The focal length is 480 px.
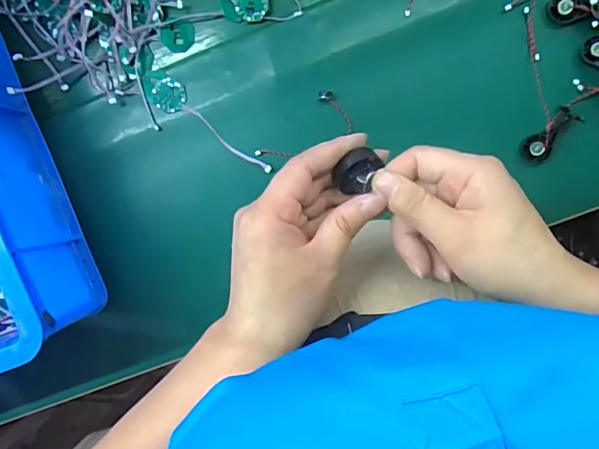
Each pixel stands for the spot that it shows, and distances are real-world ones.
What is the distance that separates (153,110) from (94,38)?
0.097 m

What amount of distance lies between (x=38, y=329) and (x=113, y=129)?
0.232 m

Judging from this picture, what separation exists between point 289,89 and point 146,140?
6.42 inches

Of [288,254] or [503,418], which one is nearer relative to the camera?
[503,418]

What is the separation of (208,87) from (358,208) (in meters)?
0.306

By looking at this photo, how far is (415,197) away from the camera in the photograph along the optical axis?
0.259m

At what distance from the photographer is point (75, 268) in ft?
1.628

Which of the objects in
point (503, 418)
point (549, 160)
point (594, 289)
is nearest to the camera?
point (503, 418)

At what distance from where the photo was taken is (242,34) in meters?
0.505

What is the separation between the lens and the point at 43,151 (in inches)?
20.16

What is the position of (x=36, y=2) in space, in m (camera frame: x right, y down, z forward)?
(-0.280, -0.237, 0.508)

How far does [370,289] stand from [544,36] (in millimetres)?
359

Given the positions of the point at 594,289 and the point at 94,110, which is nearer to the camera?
the point at 594,289

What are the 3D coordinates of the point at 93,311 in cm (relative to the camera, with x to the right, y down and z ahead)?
(-21.3, 9.0, 49.2)

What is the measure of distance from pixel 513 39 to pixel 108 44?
41.9cm

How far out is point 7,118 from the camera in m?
0.477

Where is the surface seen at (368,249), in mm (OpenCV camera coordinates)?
(47, 17, 320)

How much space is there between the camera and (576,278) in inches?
9.19

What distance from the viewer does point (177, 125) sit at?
19.96 inches

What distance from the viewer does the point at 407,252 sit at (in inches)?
10.60

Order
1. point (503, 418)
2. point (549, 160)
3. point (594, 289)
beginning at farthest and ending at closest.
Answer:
1. point (549, 160)
2. point (594, 289)
3. point (503, 418)

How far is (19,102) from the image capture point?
0.500 metres

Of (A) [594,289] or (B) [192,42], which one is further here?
(B) [192,42]
